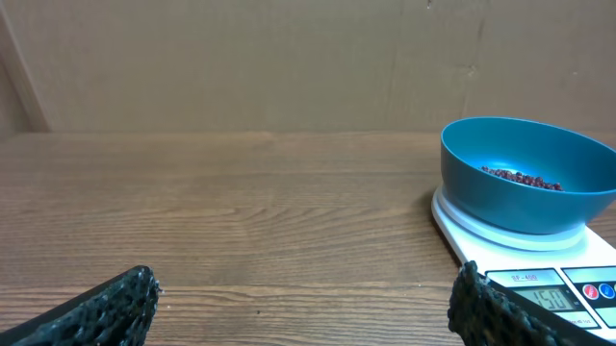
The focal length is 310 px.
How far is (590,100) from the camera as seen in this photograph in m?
0.599

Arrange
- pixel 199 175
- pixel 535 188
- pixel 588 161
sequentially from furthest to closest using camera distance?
pixel 199 175 → pixel 588 161 → pixel 535 188

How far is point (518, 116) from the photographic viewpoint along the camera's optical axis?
2.014 ft

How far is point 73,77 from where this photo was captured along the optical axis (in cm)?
56.7

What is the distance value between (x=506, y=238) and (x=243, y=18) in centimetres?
49.6

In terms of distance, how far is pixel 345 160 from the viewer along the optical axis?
0.512 m

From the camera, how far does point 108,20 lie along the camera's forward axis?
1.708 feet

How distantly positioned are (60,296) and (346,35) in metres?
0.524

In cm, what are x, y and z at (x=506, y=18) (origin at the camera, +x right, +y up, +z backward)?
(33.7, 26.5, -52.8)

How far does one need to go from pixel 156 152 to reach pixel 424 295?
47.5 centimetres

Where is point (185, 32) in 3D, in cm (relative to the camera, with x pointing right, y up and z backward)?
(-21.2, 24.3, -53.2)

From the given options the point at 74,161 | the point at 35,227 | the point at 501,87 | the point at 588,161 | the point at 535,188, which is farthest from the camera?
the point at 501,87

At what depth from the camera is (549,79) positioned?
0.579m

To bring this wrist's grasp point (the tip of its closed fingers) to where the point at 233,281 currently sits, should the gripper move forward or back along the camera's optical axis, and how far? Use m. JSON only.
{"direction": "forward", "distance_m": 0.206}

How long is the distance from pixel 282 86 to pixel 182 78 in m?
0.183

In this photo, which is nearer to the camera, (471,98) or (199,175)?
(199,175)

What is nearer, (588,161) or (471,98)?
(588,161)

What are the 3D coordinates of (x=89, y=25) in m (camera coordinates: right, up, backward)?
(-0.372, 0.252, -0.524)

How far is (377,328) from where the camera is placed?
0.259 meters

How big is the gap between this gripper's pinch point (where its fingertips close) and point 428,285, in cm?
24.3

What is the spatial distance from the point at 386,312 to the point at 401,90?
17.06 inches

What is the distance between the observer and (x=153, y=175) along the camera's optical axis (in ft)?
1.551

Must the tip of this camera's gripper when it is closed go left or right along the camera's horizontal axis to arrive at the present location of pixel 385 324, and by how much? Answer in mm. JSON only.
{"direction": "right", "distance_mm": 65}

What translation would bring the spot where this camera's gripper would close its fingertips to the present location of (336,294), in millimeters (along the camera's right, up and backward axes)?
(26, -78, -193)

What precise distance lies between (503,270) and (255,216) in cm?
26.8

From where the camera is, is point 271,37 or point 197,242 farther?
point 271,37

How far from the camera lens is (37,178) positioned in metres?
0.468
